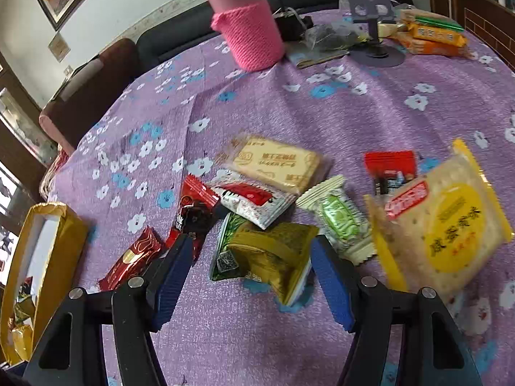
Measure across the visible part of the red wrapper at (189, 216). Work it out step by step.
Physical size: about 2.8 cm
Edges: (176, 213), (212, 223)
Size in pixels = sqrt((212 - 176)^2 + (223 - 213)^2) = 37 px
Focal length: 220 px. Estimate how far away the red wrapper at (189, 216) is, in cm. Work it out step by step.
Depth = focal length * physical size / size in pixels = 220 * 2.8 / 37 = 16.6 cm
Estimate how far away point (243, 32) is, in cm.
24.7
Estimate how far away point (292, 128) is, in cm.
19.4
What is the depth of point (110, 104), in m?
1.259
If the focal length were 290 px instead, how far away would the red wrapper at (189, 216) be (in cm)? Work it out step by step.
Depth = focal length * physical size / size in pixels = 290 * 2.8 / 37 = 21.9 cm
